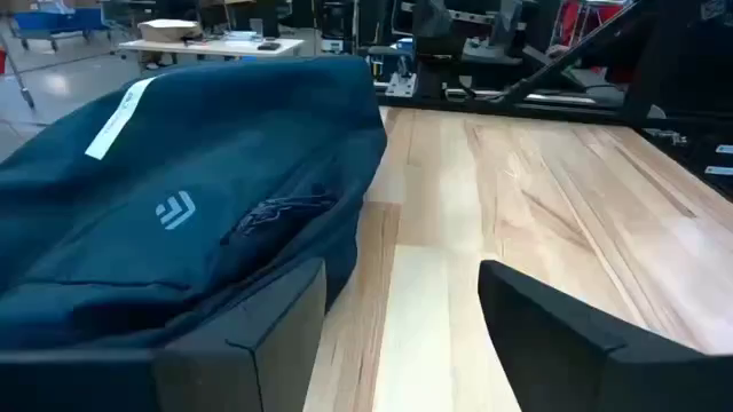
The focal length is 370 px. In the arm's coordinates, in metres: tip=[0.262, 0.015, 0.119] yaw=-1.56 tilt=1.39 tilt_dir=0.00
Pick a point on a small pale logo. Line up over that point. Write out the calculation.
Small pale logo: pixel (175, 211)
Where the gripper would land: below the image
Offset right in the image ~ -0.140 m
Offset up in the image ~ 0.133 m
Image right, in the arm's axes = (cos(yaw), sin(yaw)) = (cos(-1.56), sin(-1.56)) = (0.011, -1.000)
Image up, in the arm's axes = (-sin(yaw), cos(yaw)) = (1.000, 0.011)
Move = offset right * image right + offset up * image up = -0.140 * (0.011, -1.000) + 0.133 * (1.000, 0.011) = (0.131, 0.141) m
New position = tip + move = (0.262, 0.015) + (0.131, 0.141) = (0.393, 0.156) m
Length of the move = sqrt(0.131**2 + 0.141**2) = 0.192 m
Lined up already (within 0.02 m)? 0.192 >= 0.02, so no
